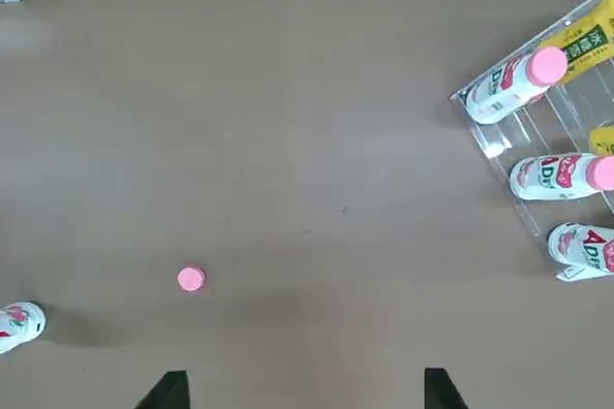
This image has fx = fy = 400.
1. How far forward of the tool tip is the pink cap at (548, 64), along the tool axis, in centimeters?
Approx. 30.1 centimeters
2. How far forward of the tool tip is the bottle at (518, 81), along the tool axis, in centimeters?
Approx. 33.1 centimeters
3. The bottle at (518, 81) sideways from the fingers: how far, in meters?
0.223 meters right
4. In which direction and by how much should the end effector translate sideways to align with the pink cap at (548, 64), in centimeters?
24.2 centimeters right
